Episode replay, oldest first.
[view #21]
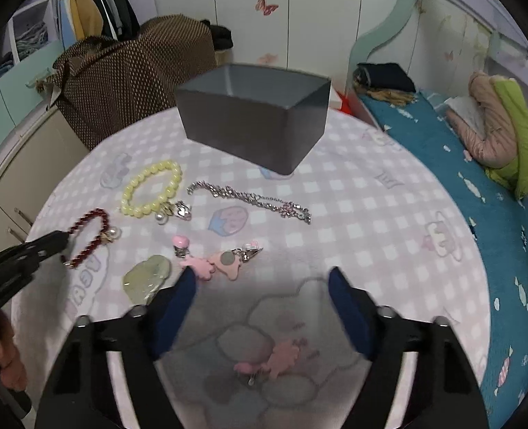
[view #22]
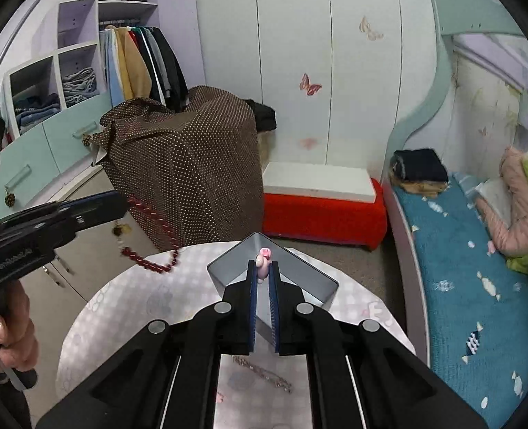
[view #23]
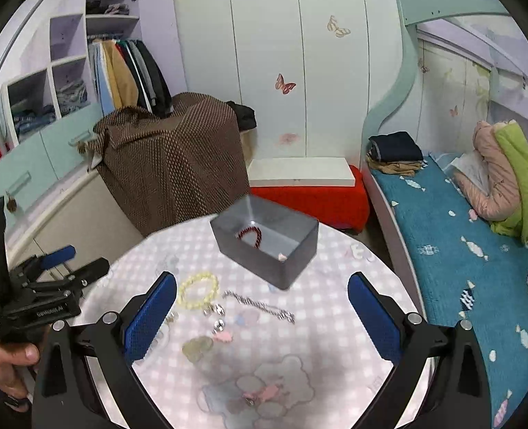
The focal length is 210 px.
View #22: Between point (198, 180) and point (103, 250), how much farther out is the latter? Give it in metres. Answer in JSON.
{"answer_m": 0.098}

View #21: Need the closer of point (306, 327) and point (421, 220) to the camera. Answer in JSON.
{"answer": "point (306, 327)"}

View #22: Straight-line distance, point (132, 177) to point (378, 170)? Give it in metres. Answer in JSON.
{"answer_m": 1.340}

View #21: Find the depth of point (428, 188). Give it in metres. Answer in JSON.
{"answer_m": 0.176}

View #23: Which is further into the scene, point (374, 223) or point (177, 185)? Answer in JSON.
{"answer": "point (374, 223)"}

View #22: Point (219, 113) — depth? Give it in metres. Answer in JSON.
{"answer_m": 0.709}

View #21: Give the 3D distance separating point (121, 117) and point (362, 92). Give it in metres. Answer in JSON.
{"answer_m": 1.123}

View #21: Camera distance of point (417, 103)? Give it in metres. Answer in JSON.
{"answer_m": 0.893}

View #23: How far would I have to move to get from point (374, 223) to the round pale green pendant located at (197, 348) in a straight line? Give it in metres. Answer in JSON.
{"answer_m": 1.401}

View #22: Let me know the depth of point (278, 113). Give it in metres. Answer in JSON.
{"answer_m": 1.151}

